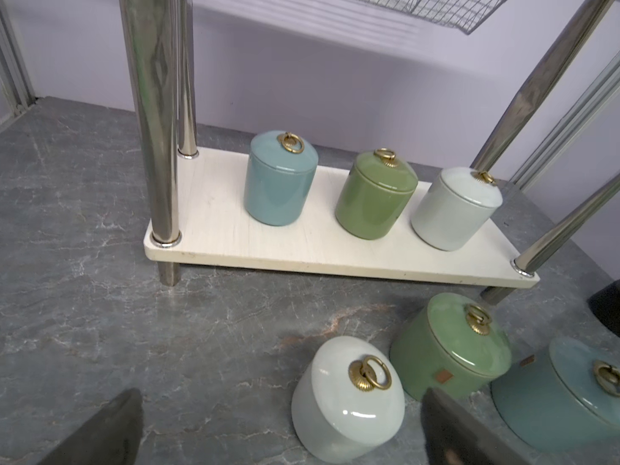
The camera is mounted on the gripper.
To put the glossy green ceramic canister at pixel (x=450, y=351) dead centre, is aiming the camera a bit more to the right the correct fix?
Yes
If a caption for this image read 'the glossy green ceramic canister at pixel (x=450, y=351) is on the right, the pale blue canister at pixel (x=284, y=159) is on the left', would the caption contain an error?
No
